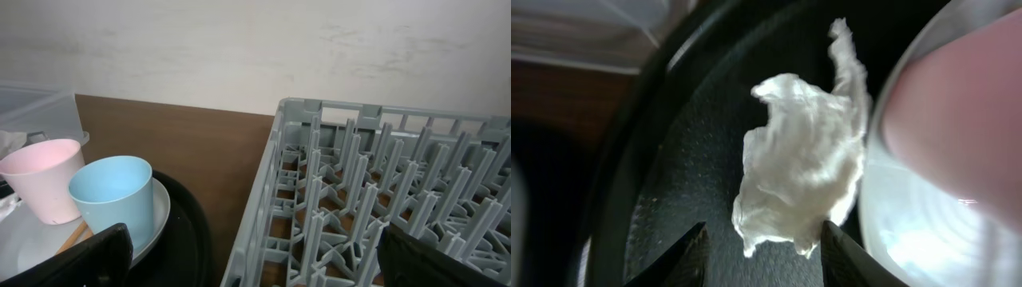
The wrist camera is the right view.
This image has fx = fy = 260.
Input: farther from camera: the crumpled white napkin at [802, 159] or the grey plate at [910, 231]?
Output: the grey plate
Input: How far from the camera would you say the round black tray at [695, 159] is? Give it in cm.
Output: 11.7 centimeters
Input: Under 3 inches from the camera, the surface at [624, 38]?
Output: no
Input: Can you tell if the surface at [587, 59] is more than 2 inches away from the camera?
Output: yes
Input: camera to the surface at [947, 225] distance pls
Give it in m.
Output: 0.135 meters
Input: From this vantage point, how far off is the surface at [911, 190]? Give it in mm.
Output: 130 millimeters
